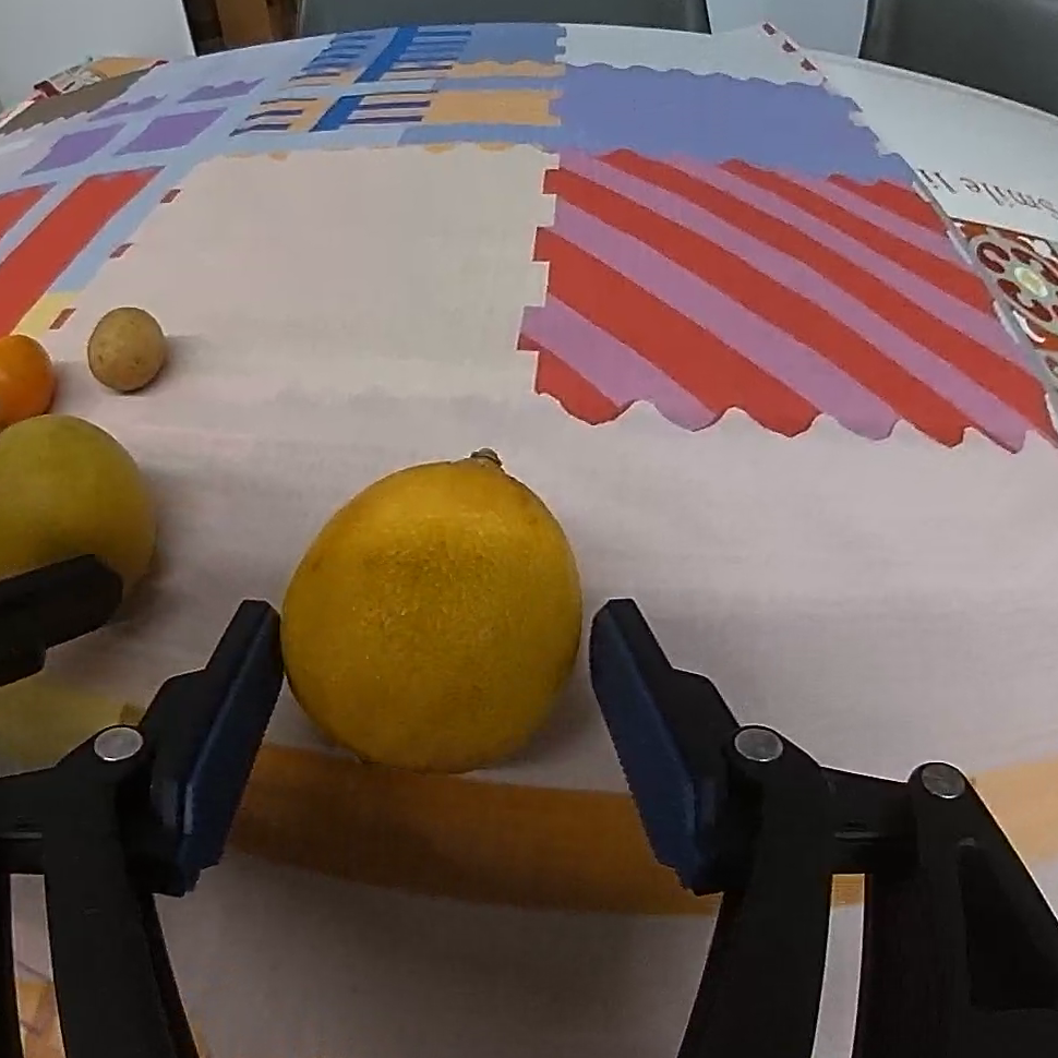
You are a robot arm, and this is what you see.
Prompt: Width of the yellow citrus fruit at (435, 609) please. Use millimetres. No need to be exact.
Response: 52

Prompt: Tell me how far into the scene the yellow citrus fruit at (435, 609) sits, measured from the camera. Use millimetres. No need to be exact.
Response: 96

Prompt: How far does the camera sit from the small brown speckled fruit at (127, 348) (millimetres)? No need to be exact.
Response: 197

